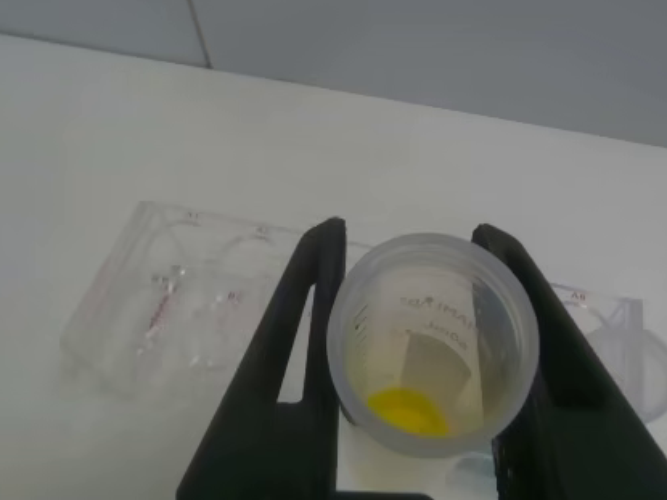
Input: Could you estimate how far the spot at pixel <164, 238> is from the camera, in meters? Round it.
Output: 0.33 meters
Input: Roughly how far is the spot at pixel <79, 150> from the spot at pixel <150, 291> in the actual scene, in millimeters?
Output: 137 millimeters
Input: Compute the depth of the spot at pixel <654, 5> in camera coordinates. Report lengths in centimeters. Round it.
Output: 29 centimeters
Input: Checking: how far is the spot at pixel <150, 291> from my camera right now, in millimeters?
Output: 314 millimeters
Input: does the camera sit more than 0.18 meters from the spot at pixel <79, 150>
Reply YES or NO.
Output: YES
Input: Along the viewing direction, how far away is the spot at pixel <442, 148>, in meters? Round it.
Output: 0.37 meters
